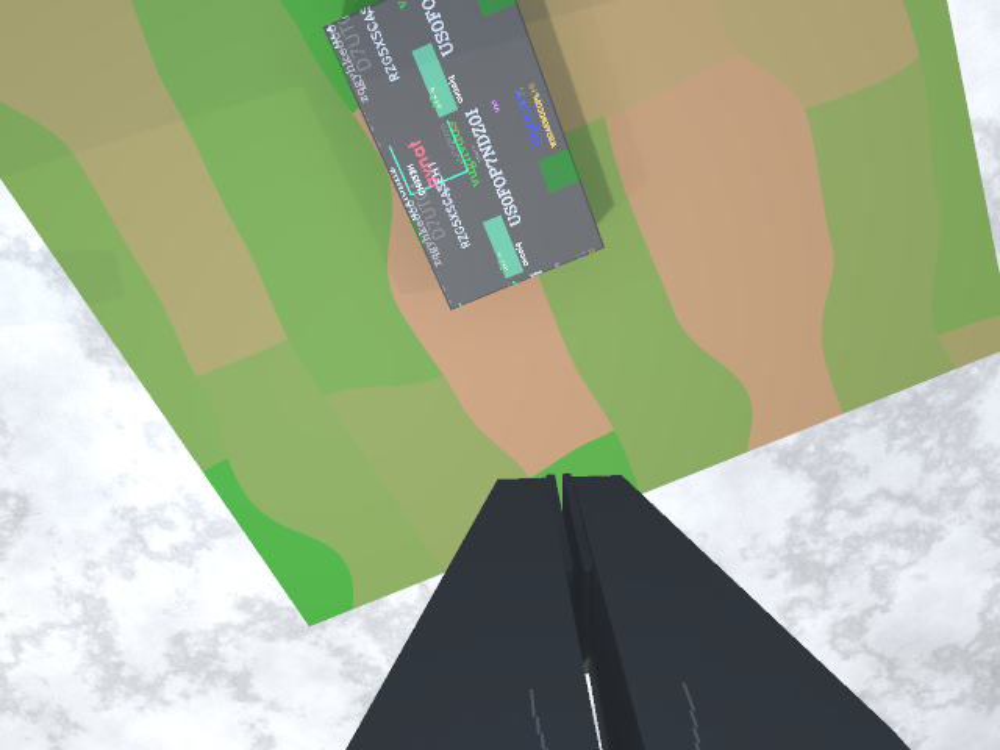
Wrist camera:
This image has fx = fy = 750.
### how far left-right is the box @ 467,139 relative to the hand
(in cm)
left: 1.5

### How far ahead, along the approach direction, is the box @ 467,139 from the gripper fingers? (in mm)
189

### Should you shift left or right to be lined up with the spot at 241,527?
left

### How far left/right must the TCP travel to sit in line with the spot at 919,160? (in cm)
right: 17.4

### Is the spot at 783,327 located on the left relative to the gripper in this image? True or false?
false

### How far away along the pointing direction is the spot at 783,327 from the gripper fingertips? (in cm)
22.6

